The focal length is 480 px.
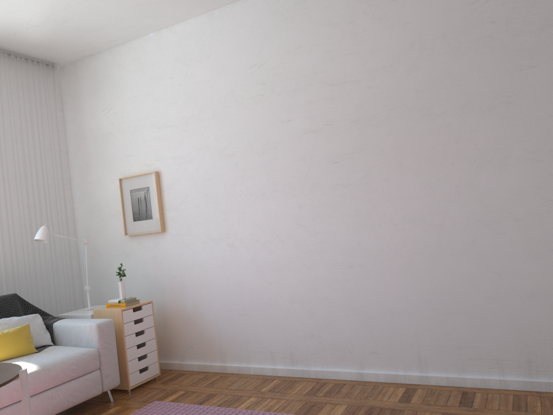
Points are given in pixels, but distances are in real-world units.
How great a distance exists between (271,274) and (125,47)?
95.5 inches

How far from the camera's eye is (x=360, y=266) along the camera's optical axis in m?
3.34

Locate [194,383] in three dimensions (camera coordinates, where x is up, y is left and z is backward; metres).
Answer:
(-1.30, 0.64, -3.71)

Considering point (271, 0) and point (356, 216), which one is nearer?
point (356, 216)

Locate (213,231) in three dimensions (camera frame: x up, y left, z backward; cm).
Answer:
(-13, 51, -391)

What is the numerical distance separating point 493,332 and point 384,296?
2.30 feet

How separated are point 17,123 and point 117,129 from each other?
831 mm

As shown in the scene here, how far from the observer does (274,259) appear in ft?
12.0

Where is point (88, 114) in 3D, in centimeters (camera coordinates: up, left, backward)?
(95, 178, -453)

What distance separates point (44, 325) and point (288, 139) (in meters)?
2.28

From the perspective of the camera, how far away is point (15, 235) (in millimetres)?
4034

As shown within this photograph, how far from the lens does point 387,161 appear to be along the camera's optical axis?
3.23 meters

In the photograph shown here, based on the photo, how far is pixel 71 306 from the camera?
4465 mm

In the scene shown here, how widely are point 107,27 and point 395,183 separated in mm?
2649

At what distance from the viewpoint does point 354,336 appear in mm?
3384

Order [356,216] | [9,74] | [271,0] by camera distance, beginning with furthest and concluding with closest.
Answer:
[9,74] → [271,0] → [356,216]

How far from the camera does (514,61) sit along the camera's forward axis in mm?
2849

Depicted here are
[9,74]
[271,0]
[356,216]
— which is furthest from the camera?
[9,74]

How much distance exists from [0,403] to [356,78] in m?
2.99

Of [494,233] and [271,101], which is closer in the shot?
[494,233]

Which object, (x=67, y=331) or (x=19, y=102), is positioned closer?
(x=67, y=331)

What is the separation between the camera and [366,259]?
3.32 m

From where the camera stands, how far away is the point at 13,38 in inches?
155
